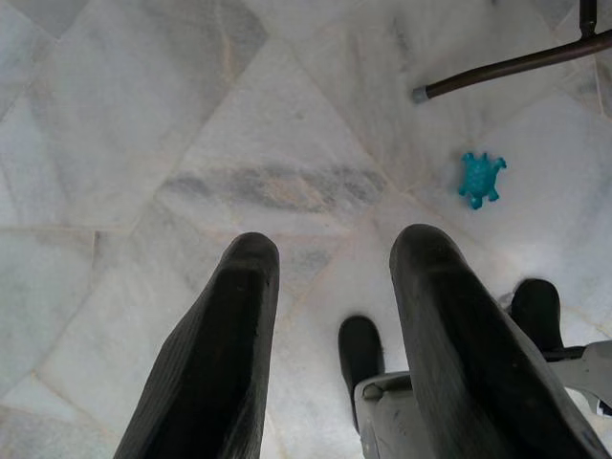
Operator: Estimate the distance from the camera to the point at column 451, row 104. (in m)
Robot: 0.642
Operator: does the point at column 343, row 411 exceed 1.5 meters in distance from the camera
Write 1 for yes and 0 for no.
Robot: 0
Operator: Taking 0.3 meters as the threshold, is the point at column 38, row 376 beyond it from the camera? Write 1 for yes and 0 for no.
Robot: 1
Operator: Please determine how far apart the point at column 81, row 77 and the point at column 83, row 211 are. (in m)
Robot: 0.247
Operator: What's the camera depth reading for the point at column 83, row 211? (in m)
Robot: 0.688
